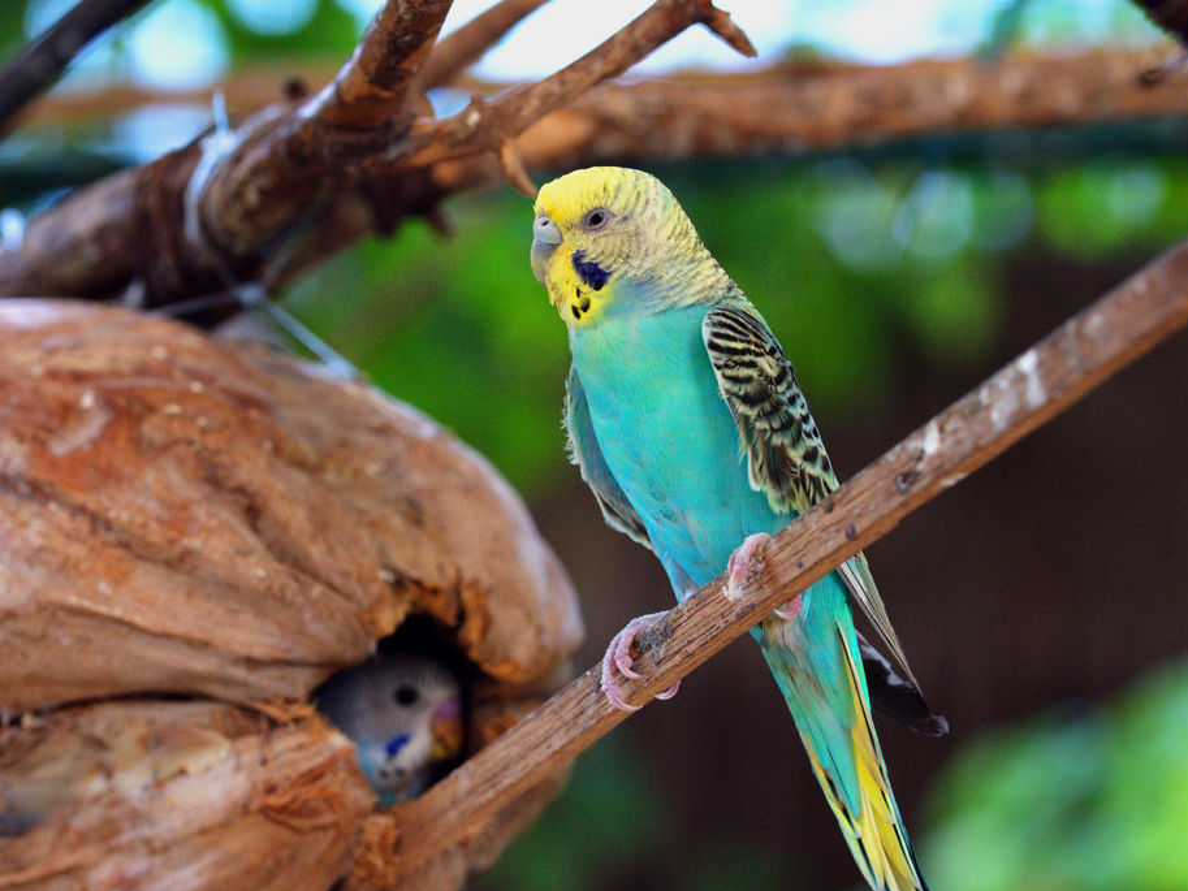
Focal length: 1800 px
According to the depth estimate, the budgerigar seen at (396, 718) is 34.0 centimetres from the camera.
